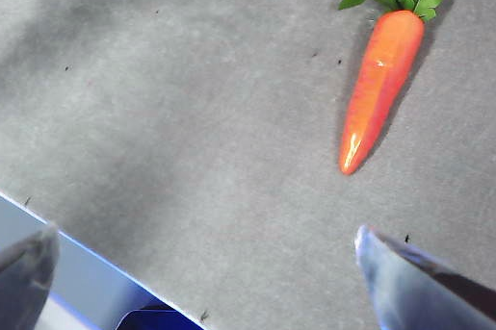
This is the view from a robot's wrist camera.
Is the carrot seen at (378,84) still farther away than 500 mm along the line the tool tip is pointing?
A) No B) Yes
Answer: A
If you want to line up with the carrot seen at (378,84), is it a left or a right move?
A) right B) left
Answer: A
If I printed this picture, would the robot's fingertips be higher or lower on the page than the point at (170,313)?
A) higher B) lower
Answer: A
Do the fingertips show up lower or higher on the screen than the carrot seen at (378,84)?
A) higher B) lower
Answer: B
